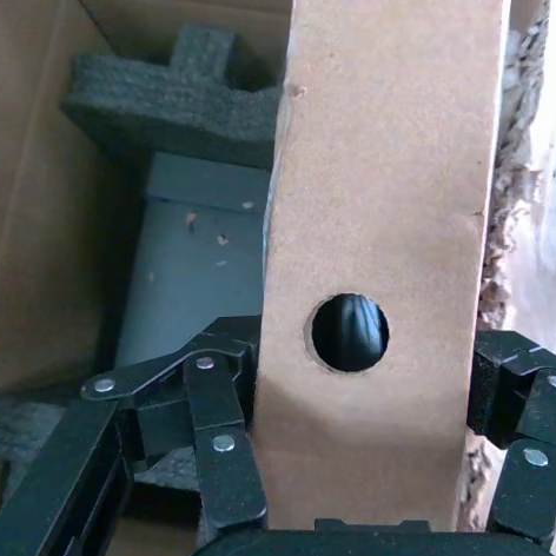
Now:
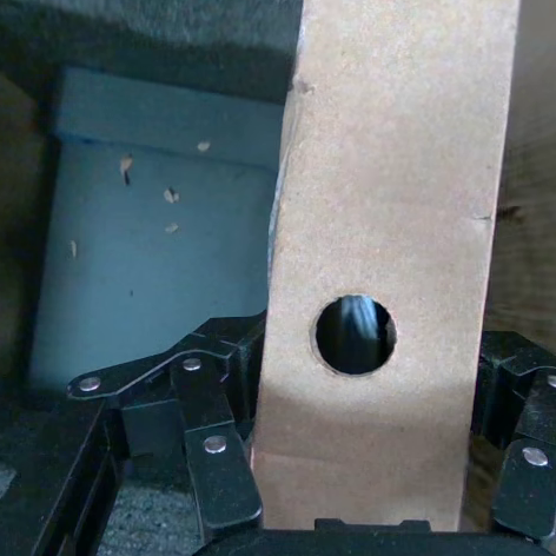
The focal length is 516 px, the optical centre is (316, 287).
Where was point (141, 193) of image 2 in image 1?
[202, 238]
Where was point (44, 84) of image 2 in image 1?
[137, 162]
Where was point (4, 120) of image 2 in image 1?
[108, 186]
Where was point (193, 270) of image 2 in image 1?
[236, 294]
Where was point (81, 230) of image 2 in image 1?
[158, 263]
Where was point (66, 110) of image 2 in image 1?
[154, 180]
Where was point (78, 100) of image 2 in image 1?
[162, 174]
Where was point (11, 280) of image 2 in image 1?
[102, 300]
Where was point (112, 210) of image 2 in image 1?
[180, 250]
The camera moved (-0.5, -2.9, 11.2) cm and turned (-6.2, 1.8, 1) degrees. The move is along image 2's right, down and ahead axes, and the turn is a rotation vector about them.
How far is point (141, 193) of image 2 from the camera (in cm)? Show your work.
Same point in image 1: (202, 238)
Lens distortion: small
Without the rotation = (202, 238) rotated by (6.2, -1.8, -1) degrees = (182, 182)
Parallax in x = 182 − 141 = 41 px
Pixels from centre = 182 − 316 = -134 px
Depth = (focal length × move right − pixels from centre × move ahead) / parallax = (516 × (-0.5) − (-134) × 11.2) / 41 = (-258 − (-1500.8)) / 41 = 1242.8 / 41 = 30.3 cm
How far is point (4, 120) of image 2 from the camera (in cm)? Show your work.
Same point in image 1: (108, 186)
Lens distortion: small
Without the rotation = (108, 186) rotated by (6.2, -1.8, -1) degrees = (81, 129)
Parallax in x = 81 − 4 = 77 px
Pixels from centre = 81 − 316 = -235 px
Depth = (focal length × move right − pixels from centre × move ahead) / parallax = (516 × (-0.5) − (-235) × 11.2) / 77 = (-258 − (-2632)) / 77 = 2374 / 77 = 30.8 cm
